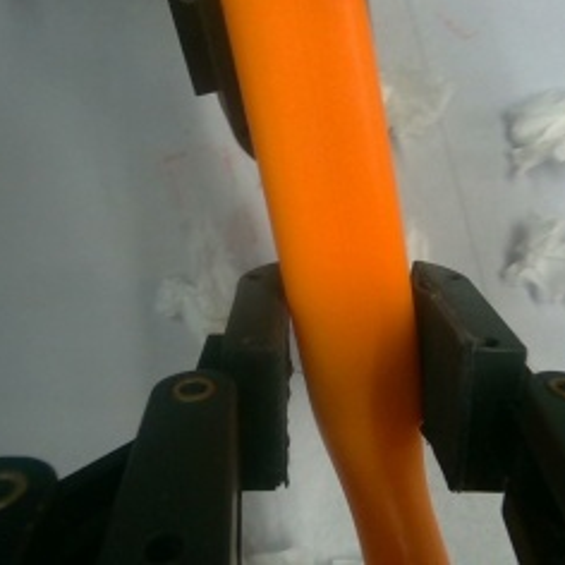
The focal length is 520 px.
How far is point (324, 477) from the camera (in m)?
0.18
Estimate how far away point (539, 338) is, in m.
0.20
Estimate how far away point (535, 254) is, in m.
0.21
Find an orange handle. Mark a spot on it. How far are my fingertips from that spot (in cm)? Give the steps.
Where the fingertips would meet: pixel (344, 307), depth ≈ 11.2 cm
Orange handle: pixel (298, 32), depth ≈ 7.4 cm
Ahead = object depth - fingertip depth = 7.4 - 11.2 = -3.8 cm
Right of the fingertips ≈ -1.0 cm
Down from the fingertips ≈ -4.1 cm
Distance = √(ahead² + right² + down²) = √((-3.8)² + (-1.0)² + (-4.1)²) = 5.7 cm
